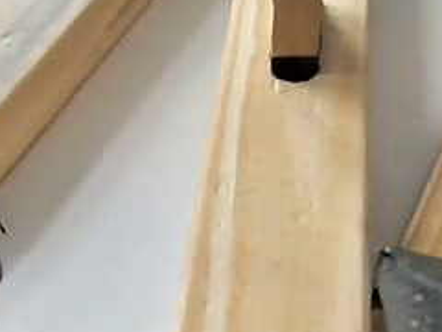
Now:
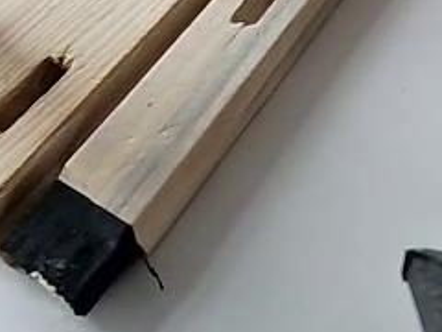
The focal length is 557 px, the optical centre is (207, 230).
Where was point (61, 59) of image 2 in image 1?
out of view
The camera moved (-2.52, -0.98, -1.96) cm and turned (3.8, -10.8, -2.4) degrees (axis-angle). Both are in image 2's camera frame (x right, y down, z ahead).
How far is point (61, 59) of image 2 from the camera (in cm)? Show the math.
In image 1: out of view, so can't triangulate
Estimated depth ≈ 19.8 cm
